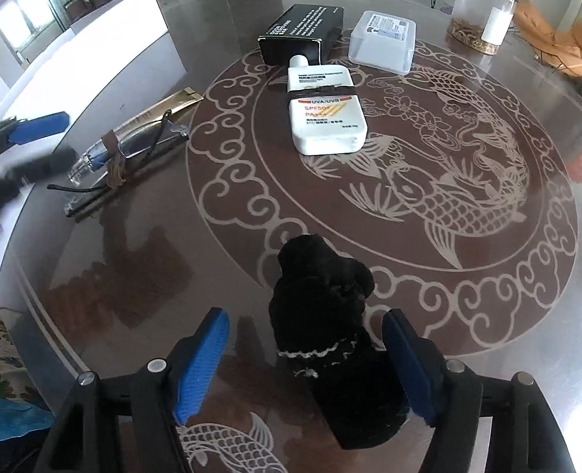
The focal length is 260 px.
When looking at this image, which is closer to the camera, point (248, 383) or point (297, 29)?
point (248, 383)

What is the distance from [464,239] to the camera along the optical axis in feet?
0.468

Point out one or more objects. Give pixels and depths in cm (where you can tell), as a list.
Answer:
- koi medallion (428, 189): 15.7 cm
- clear plastic case (383, 41)
- white sunscreen bottle (325, 114): 16.6 cm
- black box (299, 33): 18.6 cm

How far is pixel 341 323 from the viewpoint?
0.345 ft

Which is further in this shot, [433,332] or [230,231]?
[230,231]

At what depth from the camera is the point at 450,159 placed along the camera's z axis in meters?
0.165

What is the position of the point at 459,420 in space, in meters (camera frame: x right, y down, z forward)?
(0.043, 0.047, 0.045)

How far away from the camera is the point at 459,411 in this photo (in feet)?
0.156

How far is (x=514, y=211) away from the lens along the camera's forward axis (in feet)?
0.476

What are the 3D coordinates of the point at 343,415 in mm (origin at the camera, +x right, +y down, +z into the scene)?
(21, 76, 92)

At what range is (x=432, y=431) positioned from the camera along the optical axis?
4.09 inches

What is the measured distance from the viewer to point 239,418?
0.120 m

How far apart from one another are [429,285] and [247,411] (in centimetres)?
12.5

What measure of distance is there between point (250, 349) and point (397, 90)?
0.762ft

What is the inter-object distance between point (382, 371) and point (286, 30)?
266 millimetres

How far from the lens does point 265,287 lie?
0.146m

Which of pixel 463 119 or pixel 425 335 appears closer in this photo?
pixel 425 335

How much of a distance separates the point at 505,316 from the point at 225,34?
0.412 m
